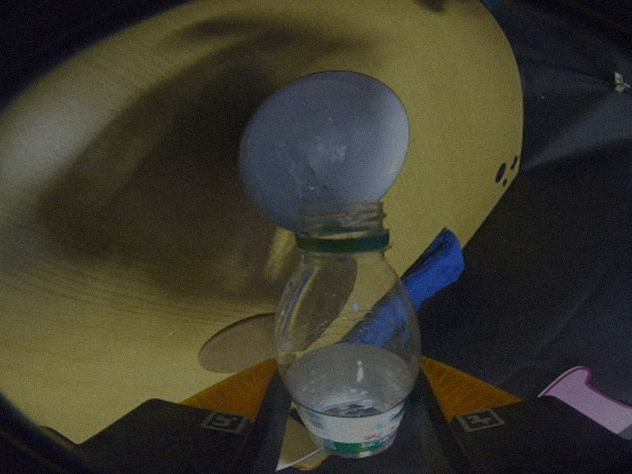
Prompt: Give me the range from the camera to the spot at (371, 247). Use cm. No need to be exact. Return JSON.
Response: {"answer_cm": 9}

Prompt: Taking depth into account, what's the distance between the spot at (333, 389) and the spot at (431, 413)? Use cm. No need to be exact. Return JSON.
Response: {"answer_cm": 4}

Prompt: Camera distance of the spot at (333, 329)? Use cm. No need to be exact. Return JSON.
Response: {"answer_cm": 9}

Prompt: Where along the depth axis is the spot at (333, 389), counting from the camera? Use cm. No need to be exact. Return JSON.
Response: {"answer_cm": 9}

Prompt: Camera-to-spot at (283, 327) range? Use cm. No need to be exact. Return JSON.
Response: {"answer_cm": 10}

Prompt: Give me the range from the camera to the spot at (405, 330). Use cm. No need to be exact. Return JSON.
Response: {"answer_cm": 9}

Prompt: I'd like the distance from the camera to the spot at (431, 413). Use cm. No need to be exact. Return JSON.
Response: {"answer_cm": 7}

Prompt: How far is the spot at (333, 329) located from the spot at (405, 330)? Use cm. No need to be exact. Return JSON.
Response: {"answer_cm": 3}

